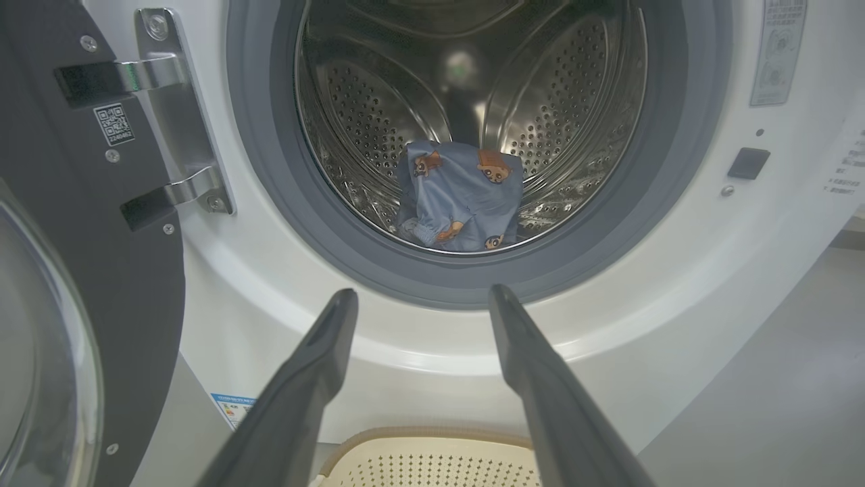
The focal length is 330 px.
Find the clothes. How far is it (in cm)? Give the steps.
Location: (459, 195)
Opposite edges: (401, 189), (519, 206)
Size in pixels = sqrt((519 - 401)^2 + (206 - 189)^2) = 119 px
Actual size ≈ 15.5 cm
Depth = focal length * actual size / size in pixels = 330 * 15.5 / 119 = 43.0 cm
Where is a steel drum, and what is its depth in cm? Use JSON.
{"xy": [541, 101], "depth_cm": 56.6}
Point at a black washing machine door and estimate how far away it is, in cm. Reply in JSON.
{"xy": [81, 270], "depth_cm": 17.6}
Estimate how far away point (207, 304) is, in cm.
31.9
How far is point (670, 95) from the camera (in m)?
0.237
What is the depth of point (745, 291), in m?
0.279
